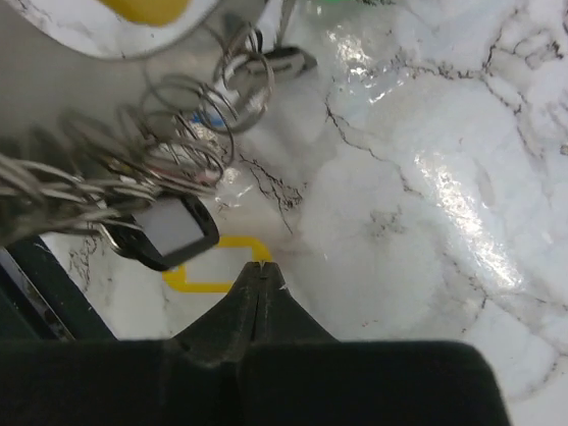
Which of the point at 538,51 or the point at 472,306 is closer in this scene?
the point at 538,51

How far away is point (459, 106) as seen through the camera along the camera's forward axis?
0.16m

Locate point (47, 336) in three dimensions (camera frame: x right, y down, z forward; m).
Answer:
(-0.125, 0.066, 0.207)

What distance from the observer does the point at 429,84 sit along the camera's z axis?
0.513 ft

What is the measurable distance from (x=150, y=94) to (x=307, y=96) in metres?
0.06

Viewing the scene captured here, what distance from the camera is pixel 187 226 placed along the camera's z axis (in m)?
0.15

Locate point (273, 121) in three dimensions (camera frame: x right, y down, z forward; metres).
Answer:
(-0.004, -0.038, 0.167)

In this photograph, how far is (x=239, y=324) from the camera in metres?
0.09

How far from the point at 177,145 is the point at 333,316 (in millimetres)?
101

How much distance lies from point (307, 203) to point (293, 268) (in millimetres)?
30

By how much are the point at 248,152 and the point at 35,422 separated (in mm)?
147

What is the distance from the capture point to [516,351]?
0.17 meters

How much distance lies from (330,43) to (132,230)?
104 millimetres

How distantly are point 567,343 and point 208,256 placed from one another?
6.28 inches

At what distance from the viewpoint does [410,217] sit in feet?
0.55

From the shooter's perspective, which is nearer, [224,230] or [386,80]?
[386,80]

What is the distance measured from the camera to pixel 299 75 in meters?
0.16

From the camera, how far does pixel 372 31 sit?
0.509ft

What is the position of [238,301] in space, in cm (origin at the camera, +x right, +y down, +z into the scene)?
(-1.2, 2.3, 10.3)

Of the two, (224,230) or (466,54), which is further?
(224,230)

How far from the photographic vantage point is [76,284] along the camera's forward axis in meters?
0.20
